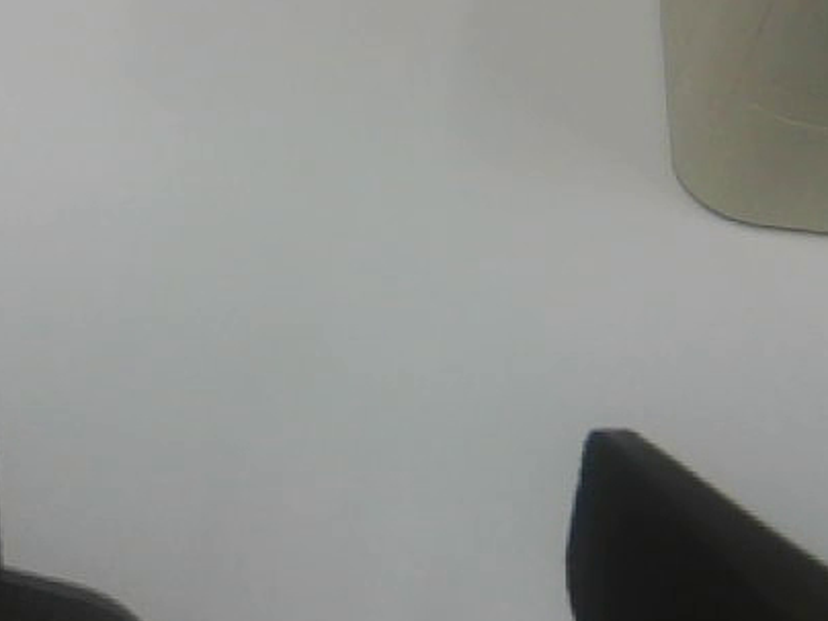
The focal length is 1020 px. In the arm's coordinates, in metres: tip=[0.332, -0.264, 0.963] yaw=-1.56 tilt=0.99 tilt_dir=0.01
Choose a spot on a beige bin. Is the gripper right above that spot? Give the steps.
Beige bin: at (796, 9)
Where the gripper would land: below the image
Error right in the image ~ 0.166 m
Error up in the image ~ 0.202 m
Image right, in the arm's axes = (cos(yaw), sin(yaw)) = (cos(-1.56), sin(-1.56)) = (0.011, -1.000)
Image up, in the arm's axes = (-sin(yaw), cos(yaw)) = (1.000, 0.011)
Move = error right * image right + error up * image up = 0.166 * (0.011, -1.000) + 0.202 * (1.000, 0.011) = (0.204, -0.164) m
New position = tip + move = (0.332, -0.264) + (0.204, -0.164) = (0.536, -0.428) m
Distance to move = sqrt(0.204**2 + (-0.164)**2) = 0.262 m
Lined up (within 0.02 m)? 0.262 >= 0.02, so no
